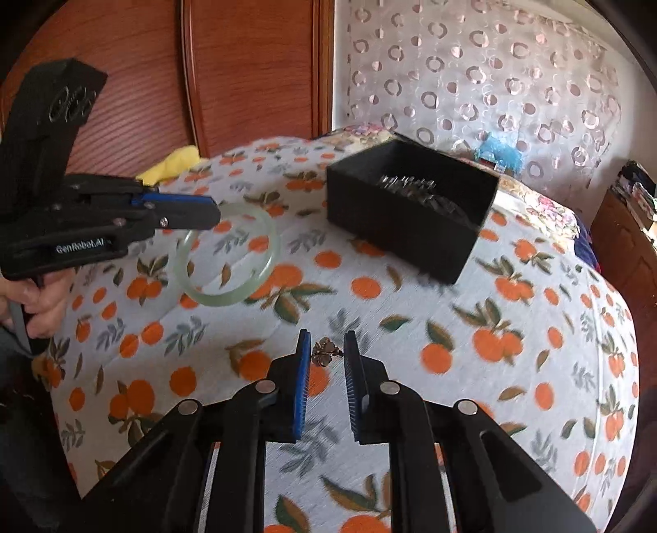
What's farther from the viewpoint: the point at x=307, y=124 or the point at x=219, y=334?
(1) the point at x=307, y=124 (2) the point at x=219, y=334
1
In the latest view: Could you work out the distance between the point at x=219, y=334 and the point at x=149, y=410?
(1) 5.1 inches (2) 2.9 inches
2
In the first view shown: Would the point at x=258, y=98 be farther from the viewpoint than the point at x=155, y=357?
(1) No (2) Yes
2
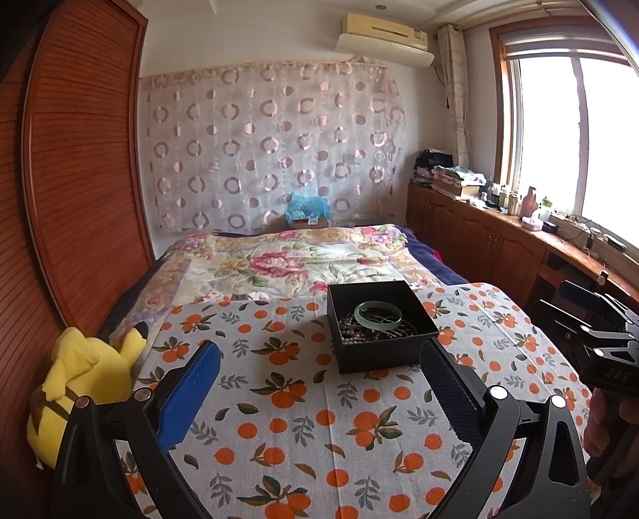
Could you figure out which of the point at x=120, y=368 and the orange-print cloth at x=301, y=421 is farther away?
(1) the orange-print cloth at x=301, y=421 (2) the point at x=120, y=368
2
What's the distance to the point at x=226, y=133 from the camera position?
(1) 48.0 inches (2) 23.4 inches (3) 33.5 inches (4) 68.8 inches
4
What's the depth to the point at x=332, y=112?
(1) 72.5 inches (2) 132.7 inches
1
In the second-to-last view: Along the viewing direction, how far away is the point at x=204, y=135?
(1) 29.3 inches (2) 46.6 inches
1
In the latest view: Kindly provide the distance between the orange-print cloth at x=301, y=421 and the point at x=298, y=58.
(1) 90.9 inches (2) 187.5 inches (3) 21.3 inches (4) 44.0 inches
1
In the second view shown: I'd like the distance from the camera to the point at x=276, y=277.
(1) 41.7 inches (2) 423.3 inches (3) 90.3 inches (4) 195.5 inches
1
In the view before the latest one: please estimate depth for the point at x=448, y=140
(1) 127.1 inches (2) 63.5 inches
2
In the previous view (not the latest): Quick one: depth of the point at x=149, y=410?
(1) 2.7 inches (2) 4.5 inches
2
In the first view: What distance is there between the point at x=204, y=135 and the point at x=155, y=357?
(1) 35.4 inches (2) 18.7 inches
1
